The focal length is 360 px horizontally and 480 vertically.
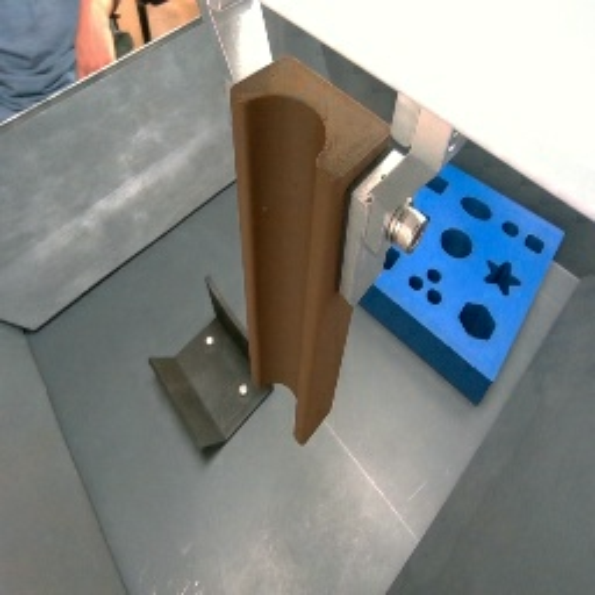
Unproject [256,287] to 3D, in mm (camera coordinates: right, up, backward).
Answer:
(-17, 4, -180)

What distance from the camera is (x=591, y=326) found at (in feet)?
1.453

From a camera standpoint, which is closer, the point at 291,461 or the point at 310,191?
the point at 310,191

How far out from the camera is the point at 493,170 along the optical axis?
1.861 ft

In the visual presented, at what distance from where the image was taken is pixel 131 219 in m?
0.577

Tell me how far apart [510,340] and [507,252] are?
11.0 centimetres

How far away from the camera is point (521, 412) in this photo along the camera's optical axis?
0.413 m

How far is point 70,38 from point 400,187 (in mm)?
1066

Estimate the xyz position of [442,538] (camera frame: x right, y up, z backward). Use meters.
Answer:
(0.152, -0.181, -0.360)

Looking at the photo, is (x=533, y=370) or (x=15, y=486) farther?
(x=533, y=370)

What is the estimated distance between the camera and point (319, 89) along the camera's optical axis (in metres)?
0.122

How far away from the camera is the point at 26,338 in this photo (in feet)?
1.720

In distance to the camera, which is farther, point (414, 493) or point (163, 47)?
point (163, 47)

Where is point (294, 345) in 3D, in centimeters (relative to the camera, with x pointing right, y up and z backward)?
(0.2, -2.0, -20.3)

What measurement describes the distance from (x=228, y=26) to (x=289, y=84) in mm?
24

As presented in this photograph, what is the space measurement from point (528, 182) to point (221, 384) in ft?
1.633

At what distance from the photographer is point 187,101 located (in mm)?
617

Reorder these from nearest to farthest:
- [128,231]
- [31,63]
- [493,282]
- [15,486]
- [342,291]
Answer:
[342,291]
[15,486]
[493,282]
[128,231]
[31,63]

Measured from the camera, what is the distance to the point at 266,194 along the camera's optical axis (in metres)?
0.148

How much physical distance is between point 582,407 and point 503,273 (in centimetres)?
16.4

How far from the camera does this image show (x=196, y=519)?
401mm

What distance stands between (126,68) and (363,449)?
561 millimetres

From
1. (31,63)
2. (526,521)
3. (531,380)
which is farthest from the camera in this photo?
(31,63)
